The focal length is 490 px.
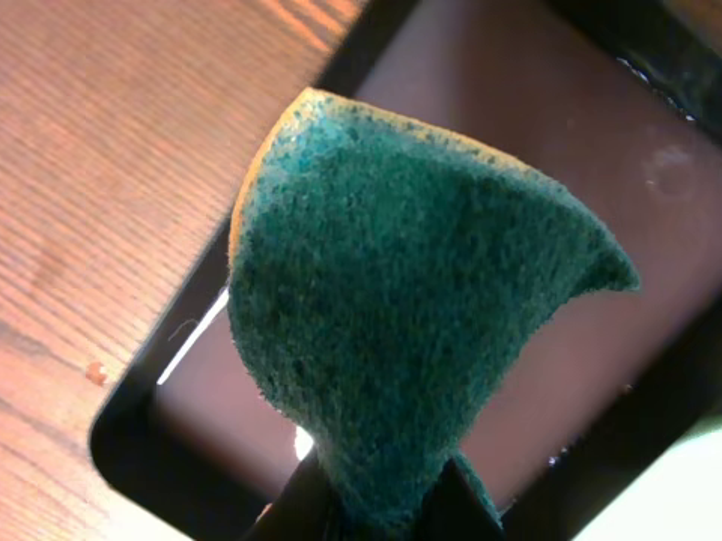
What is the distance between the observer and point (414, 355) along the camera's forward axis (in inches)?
2.57

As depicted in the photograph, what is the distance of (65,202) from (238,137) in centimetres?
8.7

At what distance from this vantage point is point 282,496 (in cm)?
6.4

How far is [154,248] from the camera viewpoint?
22.6 centimetres

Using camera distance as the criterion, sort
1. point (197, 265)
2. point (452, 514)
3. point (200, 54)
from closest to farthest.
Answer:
point (452, 514) < point (197, 265) < point (200, 54)

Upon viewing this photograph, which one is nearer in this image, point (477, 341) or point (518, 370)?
point (477, 341)

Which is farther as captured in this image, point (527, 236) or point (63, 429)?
point (63, 429)

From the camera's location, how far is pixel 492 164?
2.74 inches

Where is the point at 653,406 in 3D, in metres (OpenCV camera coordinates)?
(0.125, 0.058, 0.203)

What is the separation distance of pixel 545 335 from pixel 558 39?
0.123 m

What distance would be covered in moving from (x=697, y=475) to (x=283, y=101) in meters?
0.253

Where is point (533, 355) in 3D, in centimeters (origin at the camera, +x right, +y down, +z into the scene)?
(7.8, 3.8, 21.8)

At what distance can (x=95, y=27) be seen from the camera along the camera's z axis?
0.206 metres

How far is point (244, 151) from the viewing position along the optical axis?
0.212 m

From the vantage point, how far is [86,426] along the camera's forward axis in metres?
0.252

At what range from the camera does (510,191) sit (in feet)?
0.220

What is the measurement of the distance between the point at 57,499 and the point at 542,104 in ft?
1.020

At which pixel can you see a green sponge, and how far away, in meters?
[405,301], 0.065 meters
